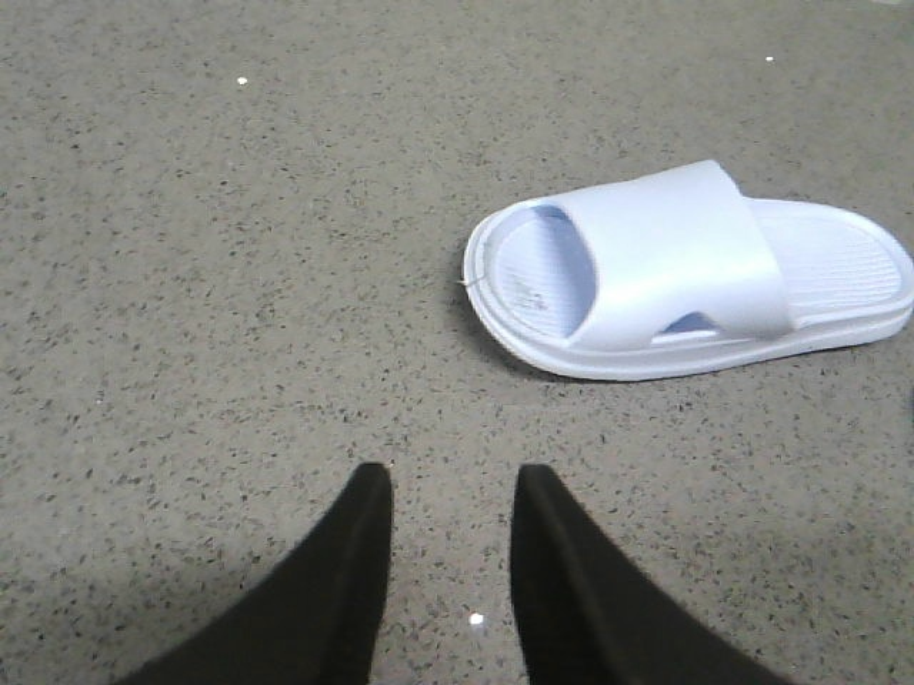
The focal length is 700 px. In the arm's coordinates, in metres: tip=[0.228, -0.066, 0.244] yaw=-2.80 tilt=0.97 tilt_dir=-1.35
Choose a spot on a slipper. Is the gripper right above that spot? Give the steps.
Slipper: at (664, 274)
Going straight down, the gripper lands at: (362, 654)
Error right in the image ≈ 0.102 m
Error up in the image ≈ 0.135 m
Image right, in the arm's axes = (cos(yaw), sin(yaw)) = (cos(-2.80), sin(-2.80)) = (-0.942, -0.335)
Image up, in the arm's axes = (-sin(yaw), cos(yaw)) = (0.335, -0.942)
Move = error right * image right + error up * image up = 0.102 * (-0.942, -0.335) + 0.135 * (0.335, -0.942) = (-0.051, -0.161) m
New position = tip + move = (0.228, -0.066) + (-0.051, -0.161) = (0.177, -0.227) m
Distance to move = sqrt((-0.051)^2 + (-0.161)^2) = 0.169 m
Lined up (within 0.02 m)? 0.169 >= 0.02, so no
